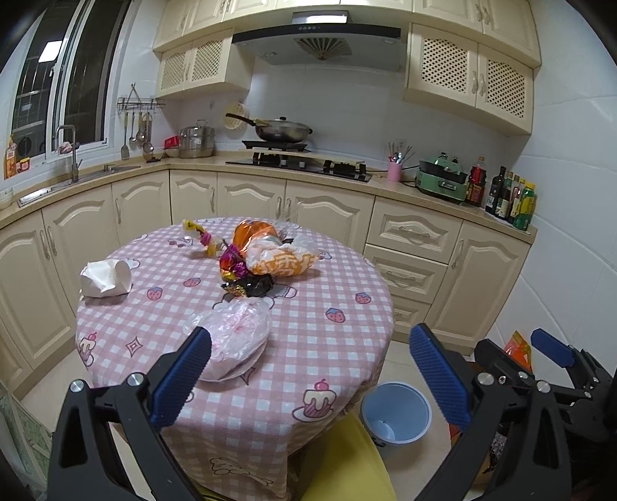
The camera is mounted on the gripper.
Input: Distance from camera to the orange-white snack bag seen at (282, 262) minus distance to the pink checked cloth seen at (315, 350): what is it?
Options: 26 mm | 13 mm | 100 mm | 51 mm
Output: 100 mm
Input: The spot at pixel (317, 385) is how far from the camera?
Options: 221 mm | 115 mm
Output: 221 mm
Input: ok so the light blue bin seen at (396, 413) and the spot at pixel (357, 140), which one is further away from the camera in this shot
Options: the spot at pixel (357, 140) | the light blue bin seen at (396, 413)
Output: the spot at pixel (357, 140)
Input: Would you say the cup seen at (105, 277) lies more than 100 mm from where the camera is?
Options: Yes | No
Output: Yes
